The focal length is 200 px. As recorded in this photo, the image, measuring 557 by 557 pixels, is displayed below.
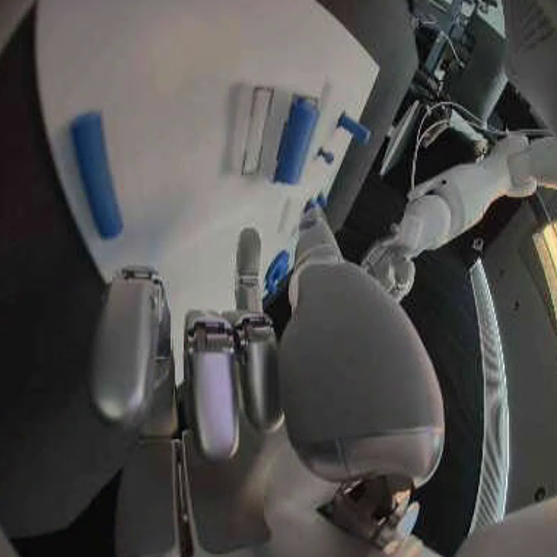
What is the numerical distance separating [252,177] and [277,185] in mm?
49

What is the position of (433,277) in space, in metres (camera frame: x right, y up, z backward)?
(1.471, 0.021, -1.528)

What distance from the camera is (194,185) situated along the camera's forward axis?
0.418ft

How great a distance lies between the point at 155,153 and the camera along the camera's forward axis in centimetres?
9.0

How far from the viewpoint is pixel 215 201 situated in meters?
0.15

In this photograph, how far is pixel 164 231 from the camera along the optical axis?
12.5 cm

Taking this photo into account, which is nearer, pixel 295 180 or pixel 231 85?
pixel 231 85

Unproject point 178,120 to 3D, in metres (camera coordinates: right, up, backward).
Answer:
(-0.056, 0.071, -0.090)

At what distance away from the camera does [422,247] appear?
0.32 m

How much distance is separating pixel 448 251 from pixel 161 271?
2.85 metres

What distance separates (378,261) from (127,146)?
417mm

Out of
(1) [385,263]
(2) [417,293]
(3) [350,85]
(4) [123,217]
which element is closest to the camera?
(4) [123,217]

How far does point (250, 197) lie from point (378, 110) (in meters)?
0.37

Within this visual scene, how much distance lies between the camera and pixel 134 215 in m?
0.10

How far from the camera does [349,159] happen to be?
1.297 feet

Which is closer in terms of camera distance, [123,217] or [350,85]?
[123,217]

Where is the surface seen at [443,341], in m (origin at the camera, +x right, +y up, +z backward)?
(1.282, -0.380, -1.172)

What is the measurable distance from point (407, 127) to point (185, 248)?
6.011 feet

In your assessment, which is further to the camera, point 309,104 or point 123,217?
point 309,104

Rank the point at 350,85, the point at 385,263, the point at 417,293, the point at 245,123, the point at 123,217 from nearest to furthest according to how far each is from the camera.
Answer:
the point at 123,217, the point at 245,123, the point at 350,85, the point at 385,263, the point at 417,293

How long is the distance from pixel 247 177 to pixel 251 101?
0.06 metres

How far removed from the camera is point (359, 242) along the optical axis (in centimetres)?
139.7

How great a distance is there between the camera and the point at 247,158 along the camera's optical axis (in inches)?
5.44
